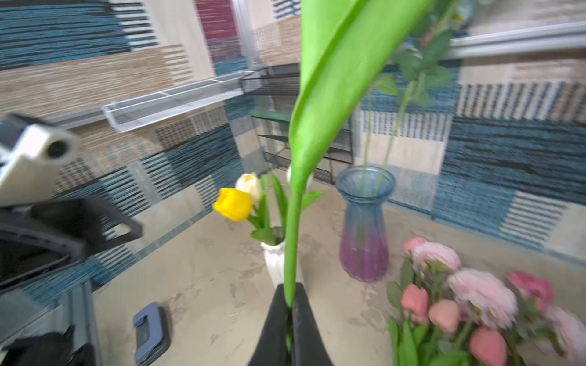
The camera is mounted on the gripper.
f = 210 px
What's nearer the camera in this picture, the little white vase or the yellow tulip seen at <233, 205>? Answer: The yellow tulip.
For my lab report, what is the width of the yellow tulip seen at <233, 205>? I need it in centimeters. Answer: Around 4.0 centimeters.
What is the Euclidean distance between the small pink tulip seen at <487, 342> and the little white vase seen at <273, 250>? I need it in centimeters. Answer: Around 32.3 centimeters.
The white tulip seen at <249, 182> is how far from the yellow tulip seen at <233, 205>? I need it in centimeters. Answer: Around 4.2 centimeters.
